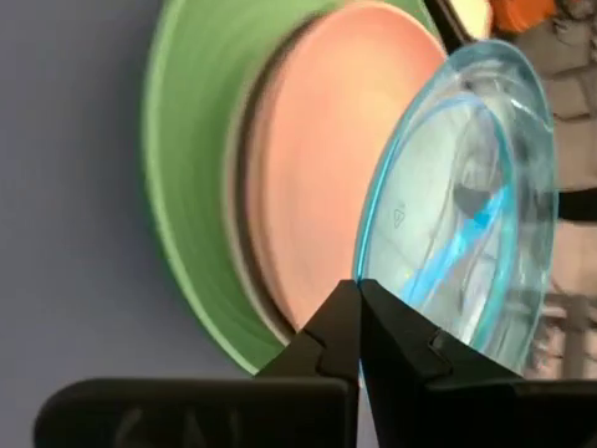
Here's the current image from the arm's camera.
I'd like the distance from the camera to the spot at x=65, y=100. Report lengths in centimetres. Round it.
16 cm.
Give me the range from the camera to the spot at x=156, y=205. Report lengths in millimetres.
136 mm.
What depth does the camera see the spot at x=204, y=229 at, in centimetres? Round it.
16 cm.
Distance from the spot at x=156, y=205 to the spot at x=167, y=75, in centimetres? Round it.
5 cm.
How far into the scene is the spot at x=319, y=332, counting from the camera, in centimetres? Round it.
7 cm.
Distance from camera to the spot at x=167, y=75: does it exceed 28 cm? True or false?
False.
